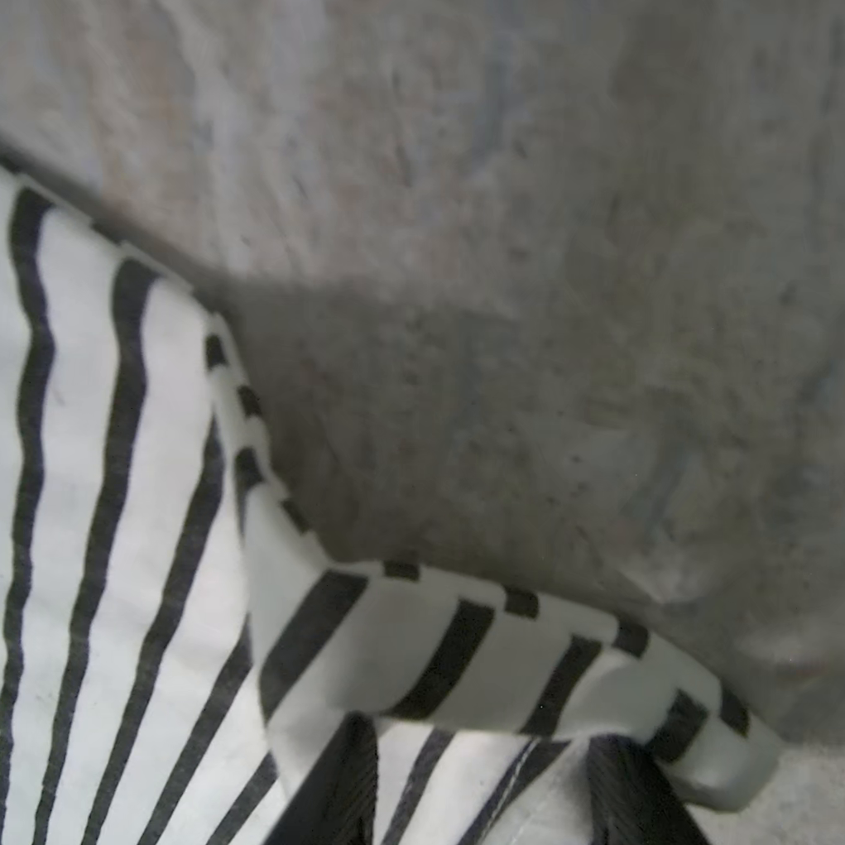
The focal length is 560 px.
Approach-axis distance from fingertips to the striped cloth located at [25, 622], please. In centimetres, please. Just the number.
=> 4.2
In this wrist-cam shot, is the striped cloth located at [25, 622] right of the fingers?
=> No.
